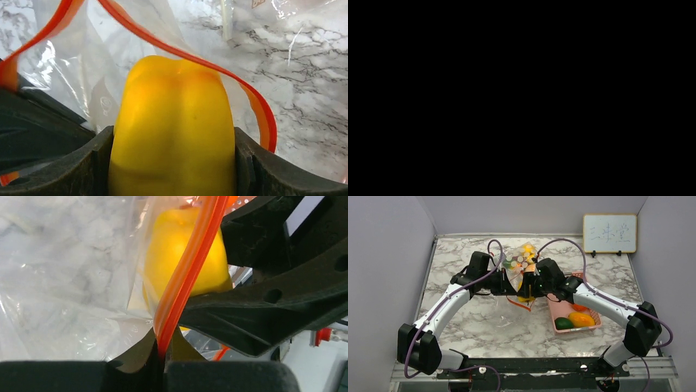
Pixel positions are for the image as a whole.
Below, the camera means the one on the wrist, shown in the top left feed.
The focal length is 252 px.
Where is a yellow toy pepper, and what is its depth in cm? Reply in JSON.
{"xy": [172, 131], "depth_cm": 11.0}
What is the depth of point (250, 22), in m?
0.271
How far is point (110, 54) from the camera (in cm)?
36.4
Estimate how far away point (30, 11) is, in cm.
43.5
